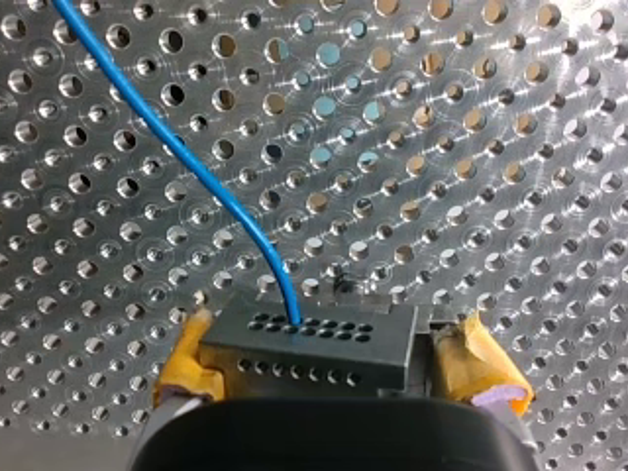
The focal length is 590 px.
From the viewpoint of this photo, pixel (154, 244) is 26.3 cm away.
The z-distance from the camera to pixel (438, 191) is 24.9 cm.
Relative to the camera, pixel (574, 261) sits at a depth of 25.8 cm.
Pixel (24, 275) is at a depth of 27.1 cm.
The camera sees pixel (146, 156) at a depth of 24.8 cm.
